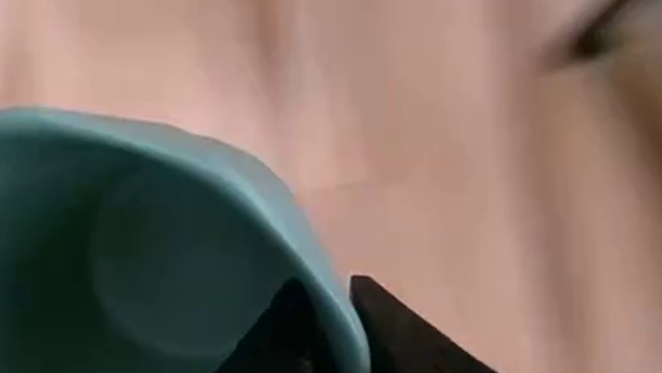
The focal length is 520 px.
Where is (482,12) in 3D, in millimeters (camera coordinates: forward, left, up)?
(217, -59, 69)

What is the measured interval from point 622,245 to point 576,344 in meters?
0.042

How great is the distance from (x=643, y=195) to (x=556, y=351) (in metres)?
0.068

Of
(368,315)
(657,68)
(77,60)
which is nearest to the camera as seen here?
(368,315)

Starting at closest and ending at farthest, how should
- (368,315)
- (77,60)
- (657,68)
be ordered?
1. (368,315)
2. (77,60)
3. (657,68)

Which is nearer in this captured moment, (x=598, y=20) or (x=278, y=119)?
(x=278, y=119)

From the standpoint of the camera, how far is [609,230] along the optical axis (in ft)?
0.673

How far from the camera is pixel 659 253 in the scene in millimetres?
206

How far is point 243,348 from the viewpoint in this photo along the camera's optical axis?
0.236ft

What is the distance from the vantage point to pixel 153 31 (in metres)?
0.200

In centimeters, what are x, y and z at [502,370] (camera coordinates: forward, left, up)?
(19.1, -6.1, -6.6)

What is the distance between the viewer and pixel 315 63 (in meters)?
0.205

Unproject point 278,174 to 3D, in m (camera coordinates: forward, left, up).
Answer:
(0.195, 0.020, 0.004)

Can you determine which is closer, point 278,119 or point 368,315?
point 368,315

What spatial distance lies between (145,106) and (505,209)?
141mm

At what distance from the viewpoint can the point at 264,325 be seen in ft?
0.263

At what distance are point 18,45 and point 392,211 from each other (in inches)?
6.19

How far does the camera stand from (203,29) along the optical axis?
7.97 inches

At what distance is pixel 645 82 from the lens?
8.59 inches

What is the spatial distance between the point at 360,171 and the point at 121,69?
0.100m

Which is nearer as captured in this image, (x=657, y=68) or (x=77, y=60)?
(x=77, y=60)

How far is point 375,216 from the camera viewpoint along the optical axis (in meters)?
0.196
